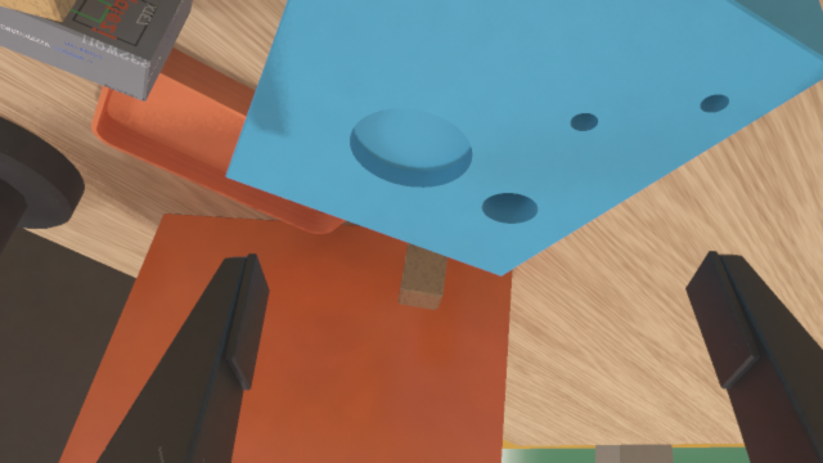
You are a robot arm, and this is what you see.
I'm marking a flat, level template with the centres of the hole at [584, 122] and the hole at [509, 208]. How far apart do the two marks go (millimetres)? 37 mm
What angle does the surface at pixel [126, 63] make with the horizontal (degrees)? 1°
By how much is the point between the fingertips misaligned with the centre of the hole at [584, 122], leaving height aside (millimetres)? 28 mm
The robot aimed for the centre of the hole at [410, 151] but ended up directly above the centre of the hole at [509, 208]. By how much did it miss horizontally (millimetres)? 33 mm
